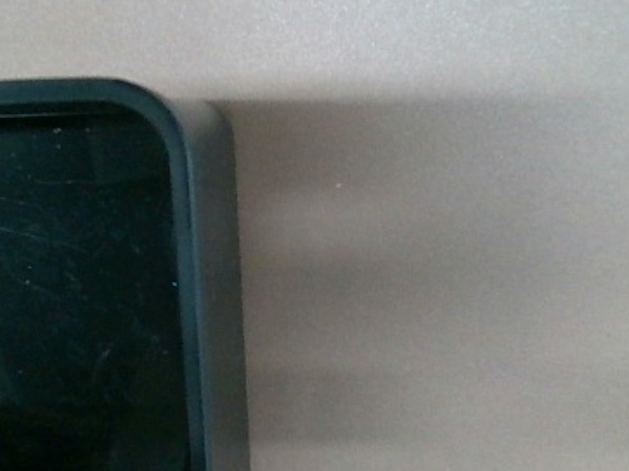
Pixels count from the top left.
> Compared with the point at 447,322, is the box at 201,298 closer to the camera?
Yes
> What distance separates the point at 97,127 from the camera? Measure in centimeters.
20.4
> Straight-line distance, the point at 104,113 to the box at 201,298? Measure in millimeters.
95
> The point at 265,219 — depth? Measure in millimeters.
219
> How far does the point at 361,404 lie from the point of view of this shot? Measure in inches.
9.2
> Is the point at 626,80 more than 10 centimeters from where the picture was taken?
Yes
